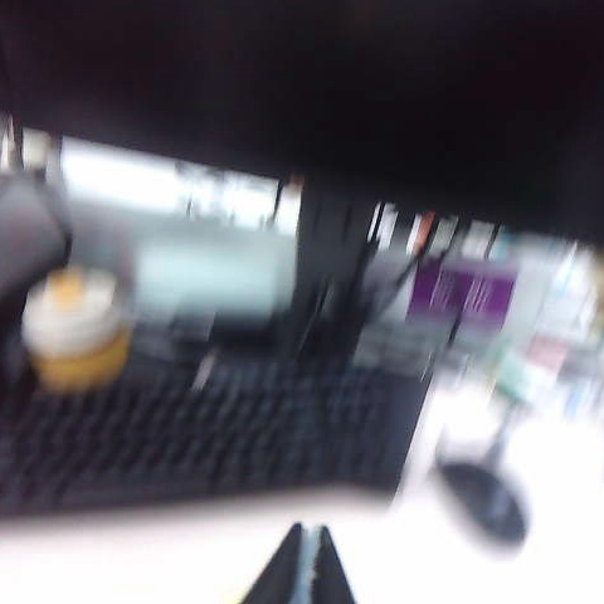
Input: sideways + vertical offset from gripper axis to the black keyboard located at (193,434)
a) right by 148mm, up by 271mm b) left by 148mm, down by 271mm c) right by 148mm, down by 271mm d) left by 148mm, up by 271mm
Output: b) left by 148mm, down by 271mm
